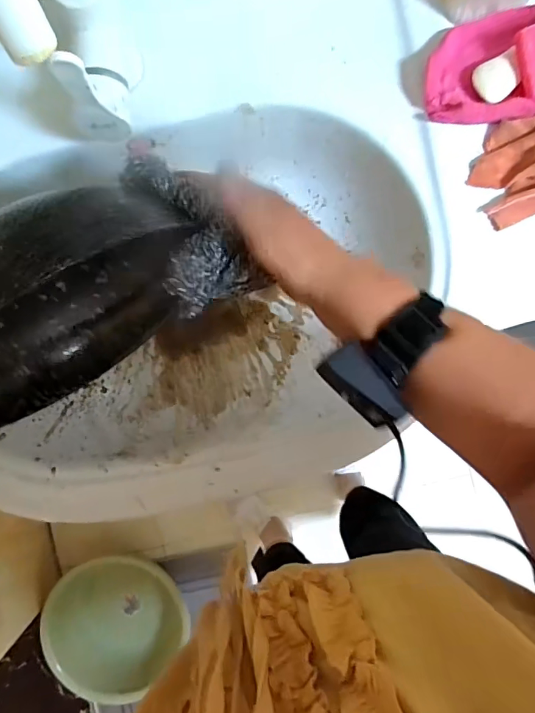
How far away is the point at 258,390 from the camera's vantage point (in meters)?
0.528

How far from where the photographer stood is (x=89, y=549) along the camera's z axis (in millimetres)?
1201

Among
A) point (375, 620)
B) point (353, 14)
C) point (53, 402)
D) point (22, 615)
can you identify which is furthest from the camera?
point (22, 615)

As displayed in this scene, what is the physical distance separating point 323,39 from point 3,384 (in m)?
0.485

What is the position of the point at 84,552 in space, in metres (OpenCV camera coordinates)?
(-0.504, 0.537, 1.203)

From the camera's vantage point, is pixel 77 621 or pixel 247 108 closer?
pixel 247 108

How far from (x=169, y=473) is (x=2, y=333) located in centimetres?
22.9

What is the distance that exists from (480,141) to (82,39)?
37.2 centimetres

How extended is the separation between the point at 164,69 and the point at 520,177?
36.4 cm

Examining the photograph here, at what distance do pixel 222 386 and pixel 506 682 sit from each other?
407 millimetres

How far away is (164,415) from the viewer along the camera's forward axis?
521 millimetres

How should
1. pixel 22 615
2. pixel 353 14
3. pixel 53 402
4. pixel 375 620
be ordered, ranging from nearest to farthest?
pixel 375 620 < pixel 353 14 < pixel 53 402 < pixel 22 615

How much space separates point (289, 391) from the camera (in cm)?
51.5

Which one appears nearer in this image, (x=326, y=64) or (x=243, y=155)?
(x=326, y=64)

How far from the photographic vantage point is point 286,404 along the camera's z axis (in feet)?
1.630

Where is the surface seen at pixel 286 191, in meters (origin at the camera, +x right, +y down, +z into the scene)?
(0.021, -0.203, 0.565)

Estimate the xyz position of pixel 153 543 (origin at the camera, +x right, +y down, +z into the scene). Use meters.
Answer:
(-0.319, 0.518, 1.223)

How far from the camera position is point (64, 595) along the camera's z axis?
1136mm

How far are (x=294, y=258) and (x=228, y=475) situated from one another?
0.765 feet

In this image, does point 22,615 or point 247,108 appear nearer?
point 247,108

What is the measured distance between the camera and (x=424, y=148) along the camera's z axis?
0.455m

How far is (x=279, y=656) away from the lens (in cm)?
25.1

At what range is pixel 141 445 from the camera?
1.585ft
